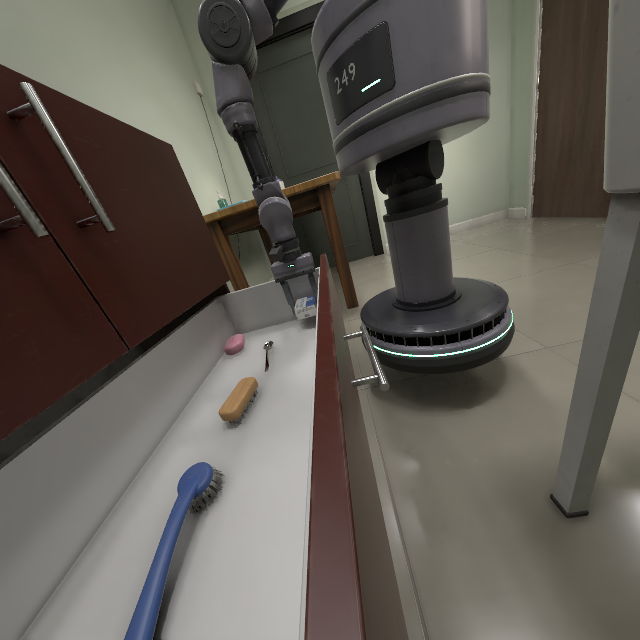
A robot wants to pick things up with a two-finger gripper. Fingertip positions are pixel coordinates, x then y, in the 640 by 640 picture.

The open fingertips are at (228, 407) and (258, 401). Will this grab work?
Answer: Yes

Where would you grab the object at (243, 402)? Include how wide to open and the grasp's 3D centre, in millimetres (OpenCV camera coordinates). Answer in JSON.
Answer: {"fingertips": [[216, 423], [253, 415]], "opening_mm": 67, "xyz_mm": [-145, 170, 415]}

